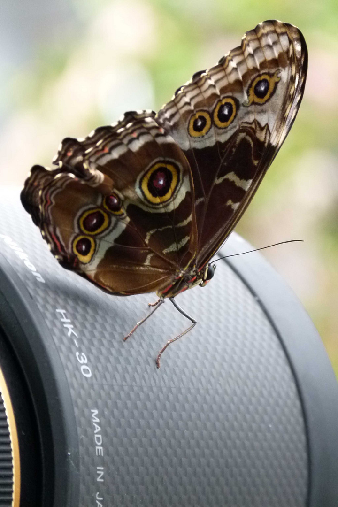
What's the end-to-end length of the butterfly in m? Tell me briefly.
At its longest, the butterfly measures roughly 0.076 m.

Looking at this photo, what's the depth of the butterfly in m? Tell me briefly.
From the lens, the butterfly is about 0.228 m away.

